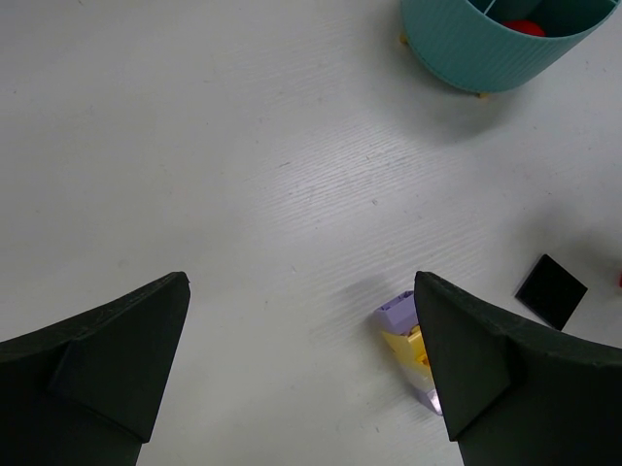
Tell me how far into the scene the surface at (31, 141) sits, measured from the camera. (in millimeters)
~297 mm
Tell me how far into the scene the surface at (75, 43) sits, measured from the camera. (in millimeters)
~314 mm
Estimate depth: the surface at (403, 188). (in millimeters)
~328 mm
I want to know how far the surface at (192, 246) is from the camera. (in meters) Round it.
~0.30 m
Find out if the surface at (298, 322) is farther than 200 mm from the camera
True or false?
True
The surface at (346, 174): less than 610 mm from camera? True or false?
True
